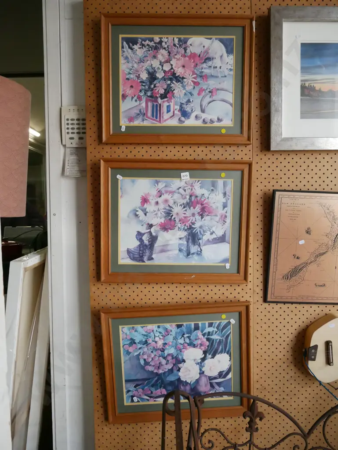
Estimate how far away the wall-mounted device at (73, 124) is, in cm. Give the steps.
Endpoints: (73, 106), (73, 147)
True span ≈ 13.1 cm
Span in pixels = 147 − 106 = 41 px
Focal length ≈ 390 px
Depth = focal length × true span / span in pixels = 390 × 13.1 / 41 = 124.6 cm
